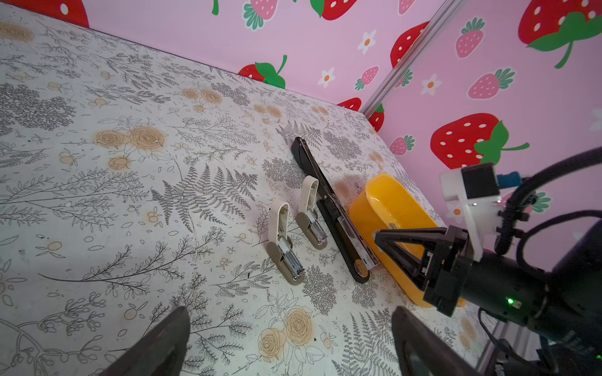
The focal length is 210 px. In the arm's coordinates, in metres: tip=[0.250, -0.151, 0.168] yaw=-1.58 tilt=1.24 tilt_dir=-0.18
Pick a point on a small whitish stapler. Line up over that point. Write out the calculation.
Small whitish stapler: pixel (281, 252)
Going straight down, the gripper lands at: (215, 363)
Offset right in the picture ~ 0.056 m
Offset up in the picture ~ 0.111 m
Picture right, in the arm's axes = (cos(yaw), sin(yaw)) = (cos(-1.58), sin(-1.58)) = (-0.009, -1.000)
Picture up, in the arm's axes = (-sin(yaw), cos(yaw)) = (1.000, -0.009)
Move = offset right * picture right + offset up * picture up = 0.056 * (-0.009, -1.000) + 0.111 * (1.000, -0.009) = (0.110, -0.057) m
Target = tip + move = (0.250, -0.151) + (0.110, -0.057) = (0.360, -0.208) m
Length of the move = sqrt(0.110**2 + (-0.057)**2) = 0.124 m
Already lined up (within 0.02 m)? 0.124 >= 0.02, so no
